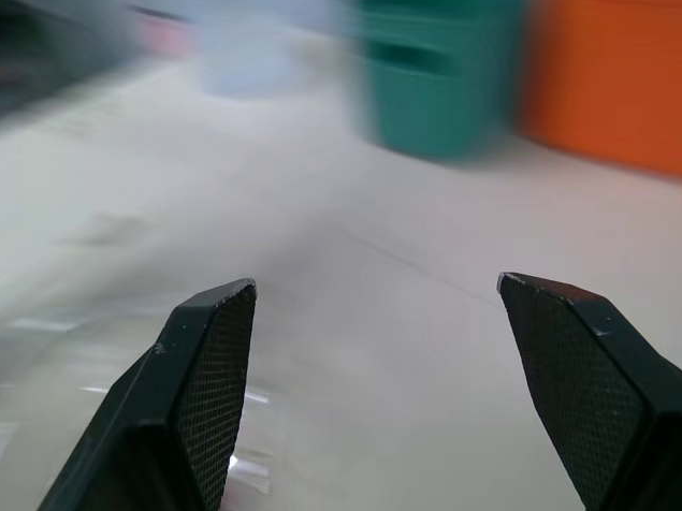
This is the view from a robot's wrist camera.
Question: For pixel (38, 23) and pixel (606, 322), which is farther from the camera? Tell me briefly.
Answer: Probably pixel (38, 23).

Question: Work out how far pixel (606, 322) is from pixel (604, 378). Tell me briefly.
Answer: Around 0.010 meters.

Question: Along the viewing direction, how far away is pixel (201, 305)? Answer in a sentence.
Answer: It's roughly 0.074 meters from the lens.

